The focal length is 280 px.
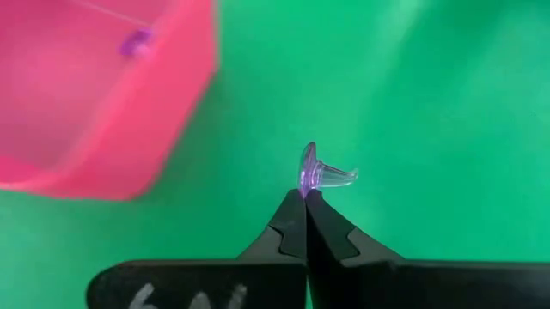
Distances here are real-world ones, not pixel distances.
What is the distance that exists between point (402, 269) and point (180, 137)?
0.14 m

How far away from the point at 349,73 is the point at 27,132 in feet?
0.62

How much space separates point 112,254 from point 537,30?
0.983 ft

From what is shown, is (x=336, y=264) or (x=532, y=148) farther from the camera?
(x=532, y=148)

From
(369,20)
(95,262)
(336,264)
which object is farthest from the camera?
(369,20)

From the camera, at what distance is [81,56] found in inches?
6.74

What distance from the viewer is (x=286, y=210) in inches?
3.35

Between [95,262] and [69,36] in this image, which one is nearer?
[95,262]

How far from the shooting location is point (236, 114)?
0.531 ft

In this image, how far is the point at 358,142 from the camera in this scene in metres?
0.16

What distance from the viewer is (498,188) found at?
0.494 feet

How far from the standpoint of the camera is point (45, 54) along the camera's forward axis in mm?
171

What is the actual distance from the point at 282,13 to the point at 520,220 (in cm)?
18.7

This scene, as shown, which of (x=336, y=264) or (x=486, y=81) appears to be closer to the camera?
(x=336, y=264)

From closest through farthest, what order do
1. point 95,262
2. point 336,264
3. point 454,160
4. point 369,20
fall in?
point 336,264
point 95,262
point 454,160
point 369,20

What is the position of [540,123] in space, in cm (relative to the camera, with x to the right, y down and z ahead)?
(16.0, -2.0, 16.6)

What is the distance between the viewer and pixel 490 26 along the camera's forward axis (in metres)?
0.19

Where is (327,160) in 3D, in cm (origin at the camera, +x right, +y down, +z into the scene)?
(2.9, 0.2, 15.4)

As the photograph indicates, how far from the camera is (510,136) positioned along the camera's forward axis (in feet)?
0.53

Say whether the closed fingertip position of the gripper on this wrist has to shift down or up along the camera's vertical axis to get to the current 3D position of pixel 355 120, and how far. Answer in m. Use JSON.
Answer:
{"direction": "up", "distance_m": 0.039}

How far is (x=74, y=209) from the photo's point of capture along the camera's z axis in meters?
0.14

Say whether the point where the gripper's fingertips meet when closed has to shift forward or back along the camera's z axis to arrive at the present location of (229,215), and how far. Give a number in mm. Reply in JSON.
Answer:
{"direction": "forward", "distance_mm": 32}

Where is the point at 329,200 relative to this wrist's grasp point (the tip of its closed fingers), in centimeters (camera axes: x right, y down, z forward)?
(1.8, 0.5, 3.6)

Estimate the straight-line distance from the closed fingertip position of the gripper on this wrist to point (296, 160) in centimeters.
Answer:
4.7

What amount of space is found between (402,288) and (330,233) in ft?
0.11

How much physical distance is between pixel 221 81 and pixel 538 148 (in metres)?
0.19

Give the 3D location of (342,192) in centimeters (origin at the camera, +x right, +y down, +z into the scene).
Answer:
(3.6, 1.9, 14.7)
